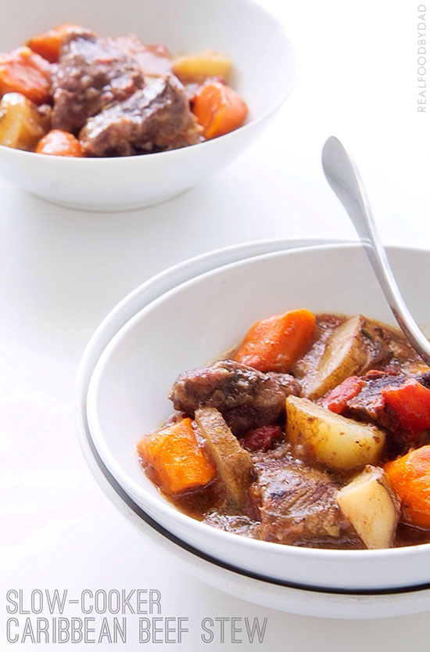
the chunk of beef at 231,394 est. width - 2.8 cm
the sweet potato cube at 177,459 width - 2.8 cm
estimated depth of the potato chunk at 226,454 - 45.2 cm
the orange carrot chunk at 277,340 width across - 2.3 cm
approx. length of the orange carrot chunk at 277,340 - 3.9 cm
